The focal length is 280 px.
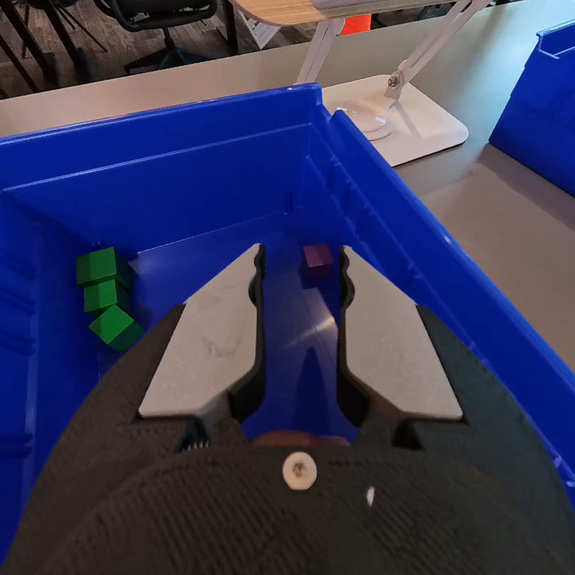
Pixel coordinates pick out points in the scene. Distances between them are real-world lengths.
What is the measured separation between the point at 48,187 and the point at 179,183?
0.243 feet

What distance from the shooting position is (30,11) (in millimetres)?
2238

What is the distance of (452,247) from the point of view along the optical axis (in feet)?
0.395

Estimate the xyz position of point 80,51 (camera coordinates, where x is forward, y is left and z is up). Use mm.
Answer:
(1970, 1433, 1647)

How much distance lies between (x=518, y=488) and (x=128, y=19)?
191.8 centimetres

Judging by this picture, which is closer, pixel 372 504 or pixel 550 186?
pixel 372 504

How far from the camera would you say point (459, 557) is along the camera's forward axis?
0.041 m

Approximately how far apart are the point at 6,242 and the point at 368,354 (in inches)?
7.80

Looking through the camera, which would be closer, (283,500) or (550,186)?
(283,500)

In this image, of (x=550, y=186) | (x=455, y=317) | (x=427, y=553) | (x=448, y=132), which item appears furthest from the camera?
(x=448, y=132)

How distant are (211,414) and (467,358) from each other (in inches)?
2.59

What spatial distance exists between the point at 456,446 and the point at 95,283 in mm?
224

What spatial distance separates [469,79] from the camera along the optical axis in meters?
0.382

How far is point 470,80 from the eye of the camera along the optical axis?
0.381 m

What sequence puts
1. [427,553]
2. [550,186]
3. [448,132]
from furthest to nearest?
[448,132] > [550,186] > [427,553]

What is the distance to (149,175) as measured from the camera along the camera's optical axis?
194mm

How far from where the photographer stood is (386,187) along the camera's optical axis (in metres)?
0.147

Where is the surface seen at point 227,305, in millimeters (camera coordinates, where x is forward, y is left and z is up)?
(94, 19, -5)

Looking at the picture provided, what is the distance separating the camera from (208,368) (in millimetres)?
75

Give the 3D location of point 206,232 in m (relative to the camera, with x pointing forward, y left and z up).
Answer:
(0.251, 0.070, 0.049)

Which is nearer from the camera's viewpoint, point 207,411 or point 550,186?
point 207,411

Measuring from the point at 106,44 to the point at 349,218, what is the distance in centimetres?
286.0

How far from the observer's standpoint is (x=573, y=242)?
244 mm
